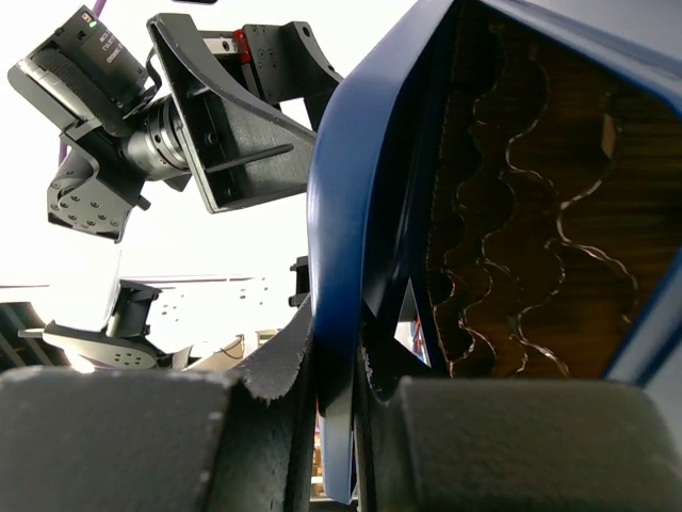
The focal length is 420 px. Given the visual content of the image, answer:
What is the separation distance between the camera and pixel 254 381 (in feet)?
0.246

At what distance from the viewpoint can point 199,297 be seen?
1.668 feet

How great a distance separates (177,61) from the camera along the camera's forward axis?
0.204 meters

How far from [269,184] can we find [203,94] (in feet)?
0.182

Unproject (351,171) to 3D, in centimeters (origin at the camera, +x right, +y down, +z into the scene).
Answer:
(0.2, -1.8, 8.8)

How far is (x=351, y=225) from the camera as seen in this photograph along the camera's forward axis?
9.0 cm

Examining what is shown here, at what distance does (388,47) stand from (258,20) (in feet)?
1.872

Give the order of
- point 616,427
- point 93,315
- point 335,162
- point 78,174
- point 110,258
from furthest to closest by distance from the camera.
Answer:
point 93,315, point 110,258, point 78,174, point 335,162, point 616,427

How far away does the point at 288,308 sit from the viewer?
0.474 metres

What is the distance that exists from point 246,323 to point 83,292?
0.562 feet

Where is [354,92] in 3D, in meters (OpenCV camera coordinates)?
(0.003, -0.037, 0.094)

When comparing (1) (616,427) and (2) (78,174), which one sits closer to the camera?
(1) (616,427)

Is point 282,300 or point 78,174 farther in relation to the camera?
point 282,300

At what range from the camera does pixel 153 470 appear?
0.030 metres

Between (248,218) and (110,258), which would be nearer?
(110,258)

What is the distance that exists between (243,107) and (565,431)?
0.670 ft

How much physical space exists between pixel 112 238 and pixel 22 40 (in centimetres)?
43.2

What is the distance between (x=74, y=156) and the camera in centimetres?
30.9

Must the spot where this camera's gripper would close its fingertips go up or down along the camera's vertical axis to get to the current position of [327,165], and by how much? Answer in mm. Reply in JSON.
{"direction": "up", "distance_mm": 37}

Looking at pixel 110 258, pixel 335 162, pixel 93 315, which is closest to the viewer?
pixel 335 162

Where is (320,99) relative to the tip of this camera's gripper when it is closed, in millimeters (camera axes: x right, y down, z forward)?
(-13, -129, 149)

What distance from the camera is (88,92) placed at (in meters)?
0.260

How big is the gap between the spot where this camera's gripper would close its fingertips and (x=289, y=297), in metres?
0.334

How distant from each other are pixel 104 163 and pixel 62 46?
0.271ft

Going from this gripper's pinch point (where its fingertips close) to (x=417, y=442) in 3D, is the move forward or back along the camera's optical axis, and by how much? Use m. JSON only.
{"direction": "back", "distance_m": 0.114}

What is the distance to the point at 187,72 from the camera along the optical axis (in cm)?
20.8

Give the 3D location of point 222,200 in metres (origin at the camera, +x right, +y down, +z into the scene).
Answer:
(-0.065, -0.030, 0.224)
